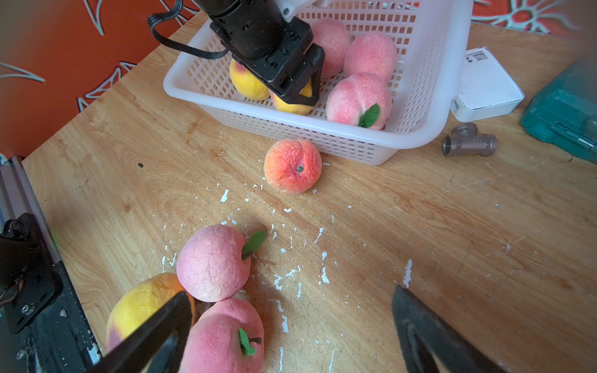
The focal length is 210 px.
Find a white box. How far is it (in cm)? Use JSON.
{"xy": [490, 95], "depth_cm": 27.2}
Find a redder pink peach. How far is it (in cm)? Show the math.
Pixel: (293, 157)
Edge pixels: (264, 166), (321, 166)
Apparent size = 321 - 264 = 57 px
True size ≈ 7.0 cm
Distance from the camera = focal length * true size / apparent size = 210 * 7.0 / 57 = 25.8 cm
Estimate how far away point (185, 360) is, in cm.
17.2
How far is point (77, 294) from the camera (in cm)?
29.6
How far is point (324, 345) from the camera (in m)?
0.21
